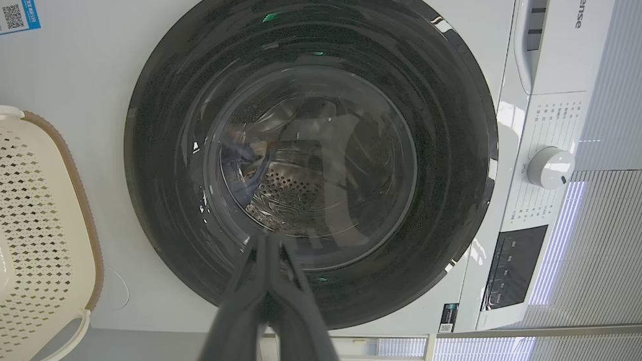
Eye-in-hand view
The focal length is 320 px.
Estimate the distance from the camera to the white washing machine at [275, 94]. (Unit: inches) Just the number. 16.0
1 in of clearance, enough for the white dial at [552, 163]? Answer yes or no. no
